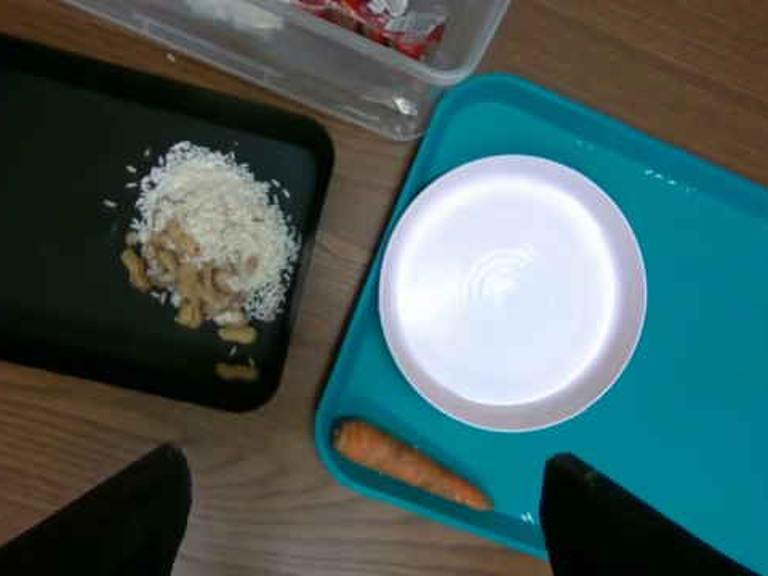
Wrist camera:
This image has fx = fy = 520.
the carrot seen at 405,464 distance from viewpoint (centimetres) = 34.3
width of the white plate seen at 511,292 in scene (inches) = 7.3
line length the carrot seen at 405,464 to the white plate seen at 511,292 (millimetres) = 140
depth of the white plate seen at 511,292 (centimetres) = 36.9
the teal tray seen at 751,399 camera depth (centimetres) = 39.2
